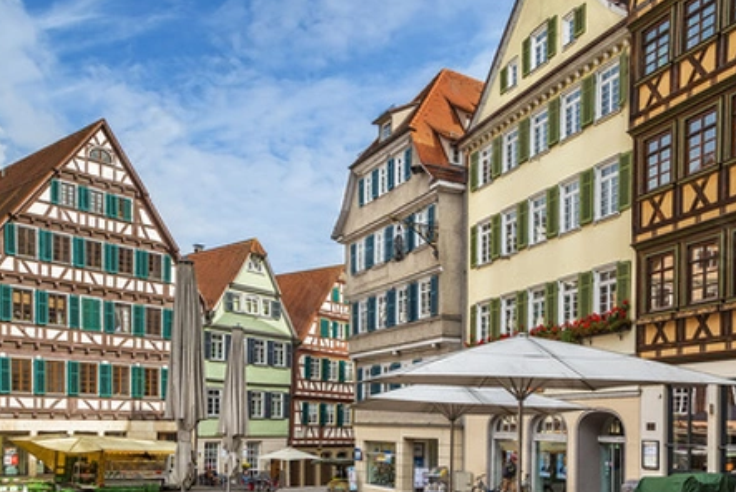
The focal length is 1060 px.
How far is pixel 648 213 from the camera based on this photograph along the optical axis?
20.7 m

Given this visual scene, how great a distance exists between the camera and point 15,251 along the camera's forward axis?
37.9 meters

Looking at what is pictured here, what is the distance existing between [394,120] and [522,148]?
29.1 feet

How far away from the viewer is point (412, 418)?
33108mm

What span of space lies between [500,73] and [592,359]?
16.5 meters

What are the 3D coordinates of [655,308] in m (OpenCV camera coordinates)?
(5.63, 1.22, 20.46)

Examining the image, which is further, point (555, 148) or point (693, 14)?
point (555, 148)

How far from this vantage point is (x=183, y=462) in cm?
1391

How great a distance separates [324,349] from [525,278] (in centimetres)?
2855

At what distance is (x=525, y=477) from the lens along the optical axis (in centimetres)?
2646

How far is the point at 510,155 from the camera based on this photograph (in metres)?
28.1

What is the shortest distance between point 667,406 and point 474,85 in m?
20.0

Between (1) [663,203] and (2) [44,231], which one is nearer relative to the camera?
(1) [663,203]

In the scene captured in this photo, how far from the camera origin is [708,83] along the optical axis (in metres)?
18.9

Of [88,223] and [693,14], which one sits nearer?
[693,14]

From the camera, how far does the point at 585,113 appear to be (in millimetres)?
23653

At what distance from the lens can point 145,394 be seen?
139ft

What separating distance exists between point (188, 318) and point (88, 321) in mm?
27417

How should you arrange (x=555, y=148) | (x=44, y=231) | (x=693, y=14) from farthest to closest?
(x=44, y=231) → (x=555, y=148) → (x=693, y=14)

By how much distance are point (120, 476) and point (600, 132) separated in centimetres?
2547

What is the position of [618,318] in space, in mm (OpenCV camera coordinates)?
(5104, 1471, 21301)

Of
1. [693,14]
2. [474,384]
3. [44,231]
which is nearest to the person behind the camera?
[474,384]

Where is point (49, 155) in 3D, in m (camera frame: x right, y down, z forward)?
(-12.44, -3.54, 41.92)
